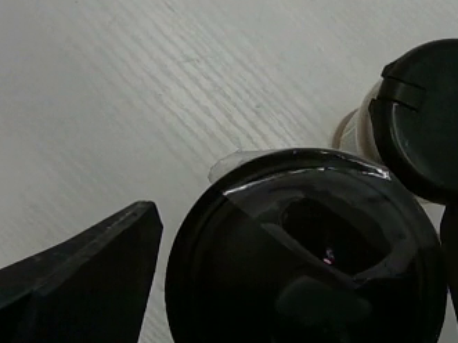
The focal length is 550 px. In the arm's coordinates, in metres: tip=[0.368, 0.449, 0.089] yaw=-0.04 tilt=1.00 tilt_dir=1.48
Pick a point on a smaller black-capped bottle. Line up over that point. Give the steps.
Smaller black-capped bottle: at (457, 119)
Spot straight below the gripper: (296, 213)
Error right in the picture ≈ 0.036 m
Error up in the picture ≈ 0.021 m
Picture right, in the arm's axes = (cos(yaw), sin(yaw)) = (cos(-0.04), sin(-0.04)) = (0.999, -0.040)
Picture up, in the arm's axes = (-sin(yaw), cos(yaw)) = (0.040, 0.999)
Move = error right * picture right + error up * picture up = 0.036 * (0.999, -0.040) + 0.021 * (0.040, 0.999) = (0.037, 0.020) m
Target = tip + move = (0.368, 0.449) + (0.037, 0.020) = (0.405, 0.469) m
Distance to move = sqrt(0.037^2 + 0.020^2) = 0.042 m
Lined up before the move (within 0.02 m)? 0.042 >= 0.02, so no
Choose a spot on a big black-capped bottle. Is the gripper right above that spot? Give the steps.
Big black-capped bottle: at (305, 306)
Spot straight below the gripper: (296, 213)
Error right in the picture ≈ -0.001 m
Error up in the picture ≈ -0.019 m
Picture right, in the arm's axes = (cos(yaw), sin(yaw)) = (cos(-0.04), sin(-0.04)) = (0.999, -0.040)
Picture up, in the arm's axes = (-sin(yaw), cos(yaw)) = (0.040, 0.999)
Move = error right * picture right + error up * picture up = -0.001 * (0.999, -0.040) + (-0.019) * (0.040, 0.999) = (-0.002, -0.019) m
Target = tip + move = (0.368, 0.449) + (-0.002, -0.019) = (0.366, 0.430) m
Distance to move = sqrt((-0.002)^2 + (-0.019)^2) = 0.019 m
Lined up (within 0.02 m)? 0.019 < 0.02, so yes
